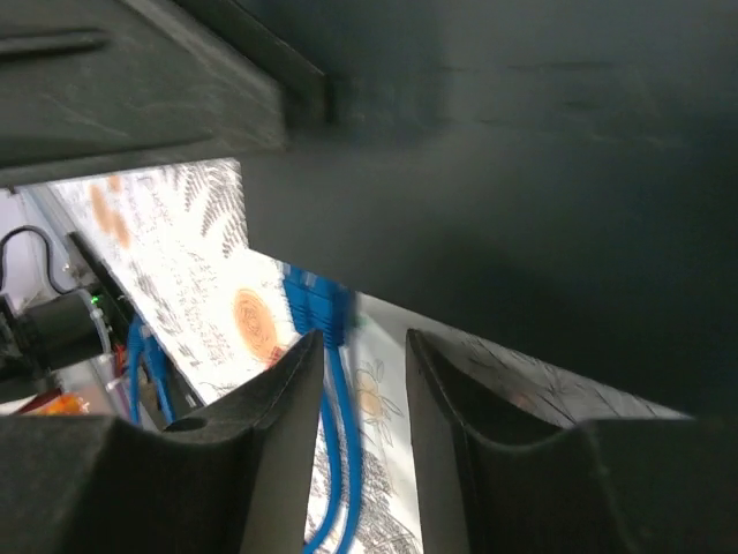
Give me the depth of point (557, 259).
A: 3.4cm
B: 2.2cm
C: 5.4cm
D: 8.5cm
Answer: D
Give me the depth of point (231, 109).
A: 4.6cm
B: 16.0cm
C: 8.6cm
Answer: C
Give me the depth of point (690, 274).
A: 4.7cm
B: 7.2cm
C: 2.0cm
D: 3.1cm
Answer: B
Give me the depth of point (84, 338).
A: 38.5cm
B: 58.2cm
Answer: A
Give me the depth of point (358, 313).
A: 16.9cm
B: 7.7cm
C: 37.1cm
Answer: A
Give me the depth of point (632, 115).
A: 1.8cm
B: 6.9cm
C: 13.7cm
D: 3.5cm
Answer: B
